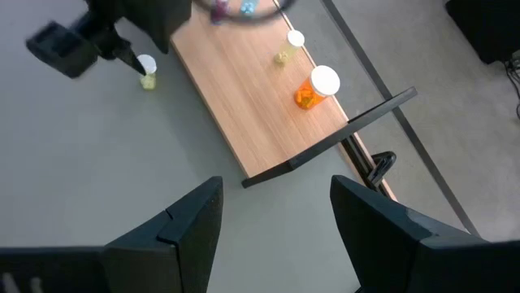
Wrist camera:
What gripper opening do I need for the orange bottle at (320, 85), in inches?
1.5 in
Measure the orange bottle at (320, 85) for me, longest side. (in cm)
7.0 cm
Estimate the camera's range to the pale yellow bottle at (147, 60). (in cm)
34.9 cm
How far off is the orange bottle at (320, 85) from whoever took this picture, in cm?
36.5 cm
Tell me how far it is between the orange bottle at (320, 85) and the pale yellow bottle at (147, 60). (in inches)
9.3 in
